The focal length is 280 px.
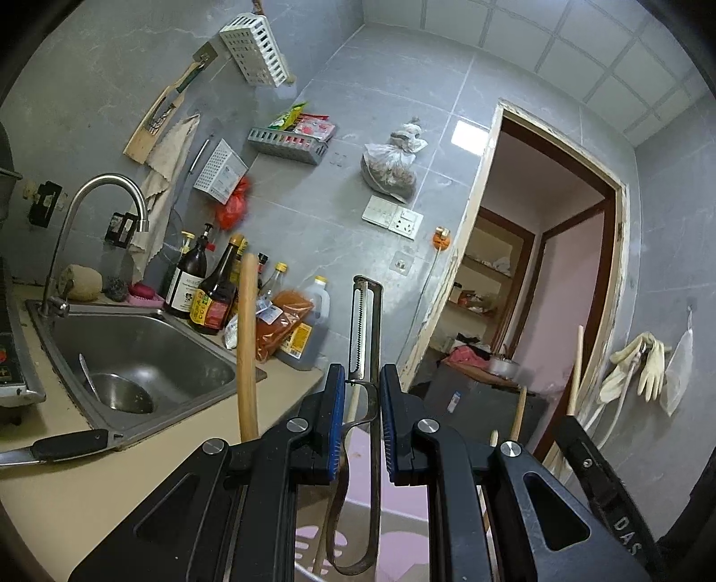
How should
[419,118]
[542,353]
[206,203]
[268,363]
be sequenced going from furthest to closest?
[542,353] → [419,118] → [206,203] → [268,363]

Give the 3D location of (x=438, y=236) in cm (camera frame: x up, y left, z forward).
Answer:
(19.5, -23.4, 77.7)

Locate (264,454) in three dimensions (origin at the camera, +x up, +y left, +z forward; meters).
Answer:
(-0.042, 0.026, 0.064)

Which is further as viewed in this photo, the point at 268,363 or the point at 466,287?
the point at 466,287

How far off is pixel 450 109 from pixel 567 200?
4.599 ft

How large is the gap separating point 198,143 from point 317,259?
0.503 metres

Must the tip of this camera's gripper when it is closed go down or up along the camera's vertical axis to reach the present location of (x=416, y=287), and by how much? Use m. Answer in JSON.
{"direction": "up", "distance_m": 0.076}

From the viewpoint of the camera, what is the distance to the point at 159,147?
44.1 cm

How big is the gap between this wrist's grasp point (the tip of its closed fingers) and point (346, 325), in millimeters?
667

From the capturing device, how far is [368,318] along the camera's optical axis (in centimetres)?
14.4

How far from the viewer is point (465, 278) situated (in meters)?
2.127

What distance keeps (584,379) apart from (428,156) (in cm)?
101.5

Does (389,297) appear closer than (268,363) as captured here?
No

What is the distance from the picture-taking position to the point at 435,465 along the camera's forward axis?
0.209 feet

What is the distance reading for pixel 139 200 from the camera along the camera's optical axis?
304mm

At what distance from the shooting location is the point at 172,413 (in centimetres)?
26.2

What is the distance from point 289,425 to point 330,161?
0.906m

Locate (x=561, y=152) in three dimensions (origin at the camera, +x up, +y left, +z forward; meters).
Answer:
(0.664, -0.901, 0.840)

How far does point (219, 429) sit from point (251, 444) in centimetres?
29.5

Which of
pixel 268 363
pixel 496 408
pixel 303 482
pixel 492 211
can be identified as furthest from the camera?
pixel 492 211

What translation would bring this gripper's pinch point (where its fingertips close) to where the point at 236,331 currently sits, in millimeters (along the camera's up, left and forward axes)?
(-37, 298, 484)

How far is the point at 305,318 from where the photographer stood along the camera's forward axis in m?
0.705

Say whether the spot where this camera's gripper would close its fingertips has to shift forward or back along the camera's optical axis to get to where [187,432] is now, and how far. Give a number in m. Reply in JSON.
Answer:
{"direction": "forward", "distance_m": 0.123}

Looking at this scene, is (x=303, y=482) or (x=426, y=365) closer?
(x=303, y=482)

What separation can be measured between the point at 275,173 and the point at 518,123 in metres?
1.022

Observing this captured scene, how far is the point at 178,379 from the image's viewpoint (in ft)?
1.722

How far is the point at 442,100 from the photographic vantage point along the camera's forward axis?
816mm
